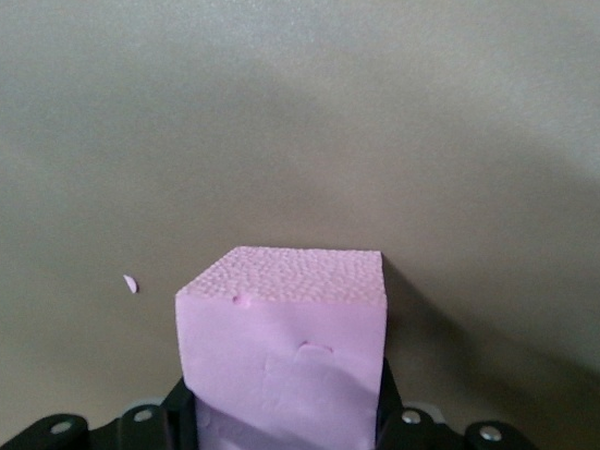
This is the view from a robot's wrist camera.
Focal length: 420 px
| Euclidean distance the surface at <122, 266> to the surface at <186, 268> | 3.0 cm |
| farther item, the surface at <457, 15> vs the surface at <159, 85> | the surface at <159, 85> |
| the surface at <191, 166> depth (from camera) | 17.4 cm |
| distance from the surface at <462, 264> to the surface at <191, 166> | 11.5 cm |
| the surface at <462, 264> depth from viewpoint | 16.1 cm |
